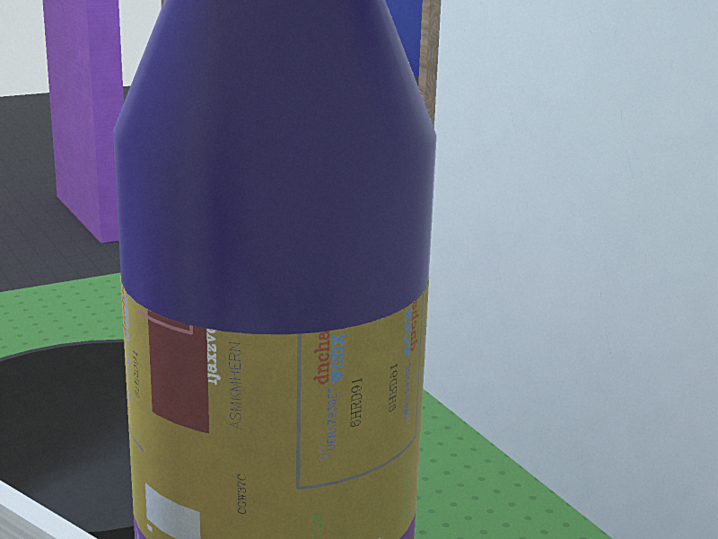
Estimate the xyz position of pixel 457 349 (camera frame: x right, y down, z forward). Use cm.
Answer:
(6.9, 5.6, 78.1)

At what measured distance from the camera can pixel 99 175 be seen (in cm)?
303.5

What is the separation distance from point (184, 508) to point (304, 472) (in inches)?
1.25

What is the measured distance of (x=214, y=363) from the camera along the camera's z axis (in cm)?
24.7

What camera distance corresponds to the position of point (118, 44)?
115.72 inches

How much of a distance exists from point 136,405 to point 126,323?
0.02 metres

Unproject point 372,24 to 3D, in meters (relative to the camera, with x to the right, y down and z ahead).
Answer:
(0.003, -0.053, 0.241)

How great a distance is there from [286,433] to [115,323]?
36.9 centimetres

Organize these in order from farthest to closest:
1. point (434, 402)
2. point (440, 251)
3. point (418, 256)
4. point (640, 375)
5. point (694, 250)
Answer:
point (440, 251) → point (640, 375) → point (694, 250) → point (434, 402) → point (418, 256)

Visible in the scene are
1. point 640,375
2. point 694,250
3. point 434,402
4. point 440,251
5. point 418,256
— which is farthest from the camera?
point 440,251

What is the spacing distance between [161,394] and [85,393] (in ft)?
0.76

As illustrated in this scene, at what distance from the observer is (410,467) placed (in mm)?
282

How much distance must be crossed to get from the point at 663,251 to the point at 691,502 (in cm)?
13.6

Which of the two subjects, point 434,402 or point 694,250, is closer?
point 434,402

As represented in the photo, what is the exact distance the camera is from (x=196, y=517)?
0.868 ft

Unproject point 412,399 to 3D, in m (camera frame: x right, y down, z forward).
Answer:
(0.013, 0.032, 0.273)

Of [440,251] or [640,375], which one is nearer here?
[640,375]

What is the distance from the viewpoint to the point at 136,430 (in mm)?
273

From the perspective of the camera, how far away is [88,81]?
2.96 m

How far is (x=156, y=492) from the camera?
0.889ft

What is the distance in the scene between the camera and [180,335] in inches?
9.78

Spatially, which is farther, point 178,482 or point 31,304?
point 31,304

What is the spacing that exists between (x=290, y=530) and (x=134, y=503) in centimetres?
5.0
